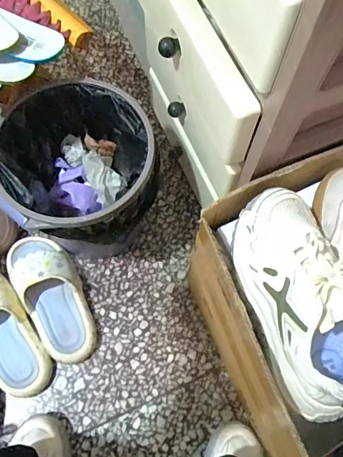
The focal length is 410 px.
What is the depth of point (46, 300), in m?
0.676
